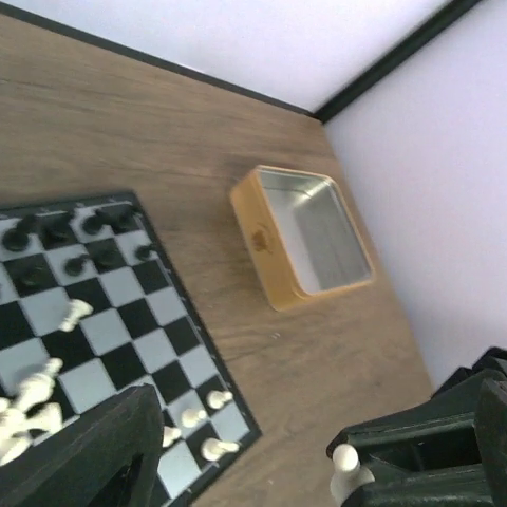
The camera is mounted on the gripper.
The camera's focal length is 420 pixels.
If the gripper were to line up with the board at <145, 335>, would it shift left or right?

Left

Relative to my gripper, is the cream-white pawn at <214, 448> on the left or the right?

Left

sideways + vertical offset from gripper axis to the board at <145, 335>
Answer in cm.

Left: 15.4 cm; down: 14.6 cm

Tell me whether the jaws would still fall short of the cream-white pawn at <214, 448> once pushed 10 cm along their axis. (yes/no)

Yes

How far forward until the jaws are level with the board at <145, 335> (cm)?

23.2 cm

